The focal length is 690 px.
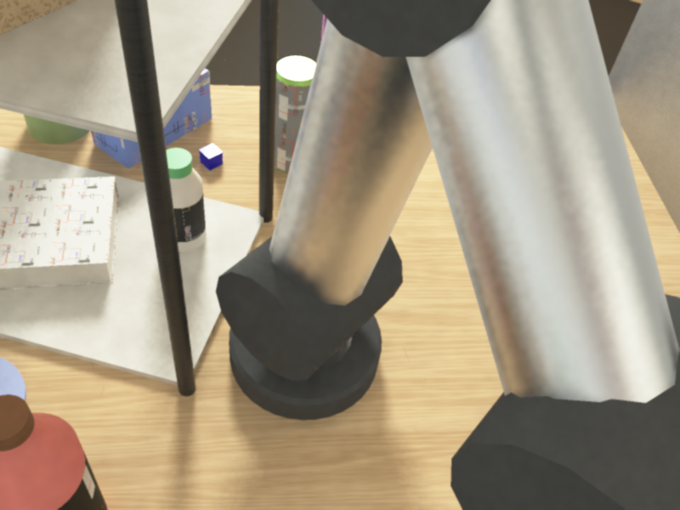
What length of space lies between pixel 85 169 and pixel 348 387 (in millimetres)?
413

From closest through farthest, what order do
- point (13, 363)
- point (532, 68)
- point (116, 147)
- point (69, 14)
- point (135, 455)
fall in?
point (532, 68) → point (69, 14) → point (135, 455) → point (13, 363) → point (116, 147)

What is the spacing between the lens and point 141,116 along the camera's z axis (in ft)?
1.284

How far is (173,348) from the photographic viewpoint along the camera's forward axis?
571mm

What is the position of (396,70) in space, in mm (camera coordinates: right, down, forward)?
(28, -92, 346)

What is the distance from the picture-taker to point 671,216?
0.846 metres

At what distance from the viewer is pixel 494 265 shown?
30.8cm

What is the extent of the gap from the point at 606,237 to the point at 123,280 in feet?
1.723

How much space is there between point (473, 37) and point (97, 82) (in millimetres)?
261

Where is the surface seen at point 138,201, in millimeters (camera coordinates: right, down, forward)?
(-223, -59, 770)

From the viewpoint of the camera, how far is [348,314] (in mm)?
549

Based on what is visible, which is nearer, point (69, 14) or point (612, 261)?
point (612, 261)

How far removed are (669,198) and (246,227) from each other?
1.690 feet

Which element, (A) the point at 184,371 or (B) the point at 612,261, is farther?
(A) the point at 184,371

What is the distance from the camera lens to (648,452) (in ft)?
0.923

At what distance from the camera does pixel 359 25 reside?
31.4 centimetres

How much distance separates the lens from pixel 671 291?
767mm
